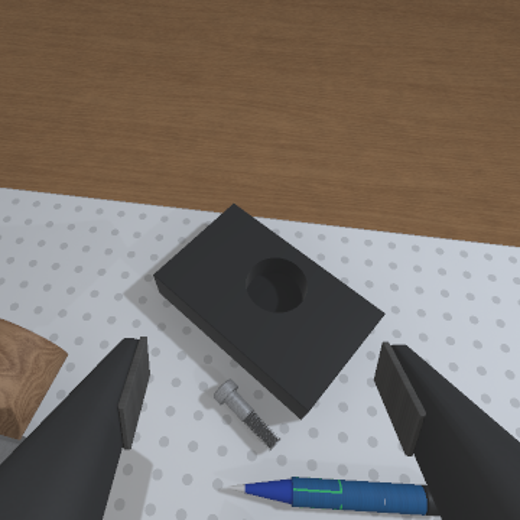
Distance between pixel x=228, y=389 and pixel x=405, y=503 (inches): 3
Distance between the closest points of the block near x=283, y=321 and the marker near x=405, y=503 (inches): 1
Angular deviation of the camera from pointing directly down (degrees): 30
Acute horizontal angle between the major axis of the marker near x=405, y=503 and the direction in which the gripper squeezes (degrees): 2
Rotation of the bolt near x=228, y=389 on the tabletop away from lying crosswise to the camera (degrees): 44
